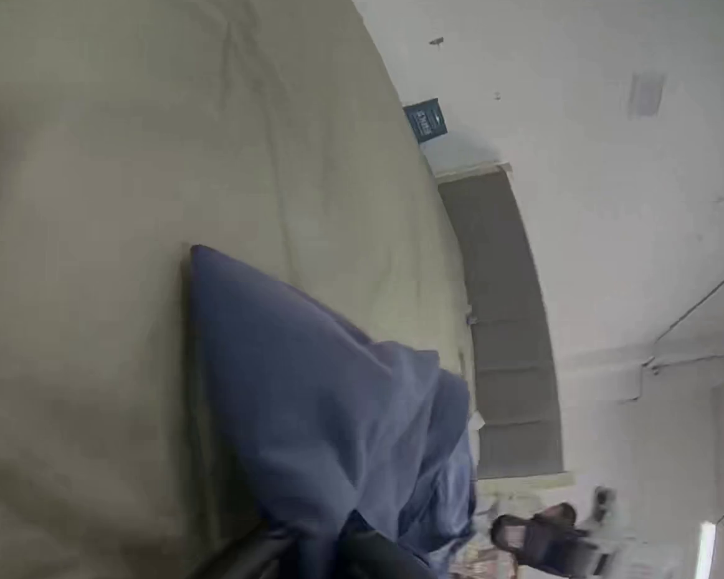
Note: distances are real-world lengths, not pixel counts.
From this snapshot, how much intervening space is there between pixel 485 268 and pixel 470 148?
1.752 feet

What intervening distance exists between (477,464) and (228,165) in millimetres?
1077

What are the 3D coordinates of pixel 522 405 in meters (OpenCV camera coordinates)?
(0.501, 0.332, 0.977)

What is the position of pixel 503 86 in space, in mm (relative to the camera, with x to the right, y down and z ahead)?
(509, -737, 1091)

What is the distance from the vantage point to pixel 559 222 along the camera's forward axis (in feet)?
5.83

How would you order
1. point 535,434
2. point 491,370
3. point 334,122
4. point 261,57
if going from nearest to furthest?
point 261,57 → point 334,122 → point 535,434 → point 491,370

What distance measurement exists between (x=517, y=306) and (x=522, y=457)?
0.48 m

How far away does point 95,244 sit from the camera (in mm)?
63

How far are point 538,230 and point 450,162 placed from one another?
757 mm

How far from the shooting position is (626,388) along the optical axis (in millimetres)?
3718

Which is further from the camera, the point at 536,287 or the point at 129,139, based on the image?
the point at 536,287

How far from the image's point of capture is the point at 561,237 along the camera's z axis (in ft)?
6.25

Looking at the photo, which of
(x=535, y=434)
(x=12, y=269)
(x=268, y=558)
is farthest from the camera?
(x=535, y=434)

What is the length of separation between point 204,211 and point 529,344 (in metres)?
1.13

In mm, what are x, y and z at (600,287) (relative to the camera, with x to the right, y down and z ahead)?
(1906, -103, 2453)

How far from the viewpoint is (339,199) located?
0.752 ft

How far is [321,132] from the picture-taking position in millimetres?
222

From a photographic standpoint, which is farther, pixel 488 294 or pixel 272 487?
pixel 488 294

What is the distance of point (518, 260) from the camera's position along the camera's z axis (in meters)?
1.18

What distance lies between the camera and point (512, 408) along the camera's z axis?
983 millimetres

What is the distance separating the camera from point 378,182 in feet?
1.18

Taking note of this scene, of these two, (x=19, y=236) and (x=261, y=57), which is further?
(x=261, y=57)

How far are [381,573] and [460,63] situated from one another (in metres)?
1.30
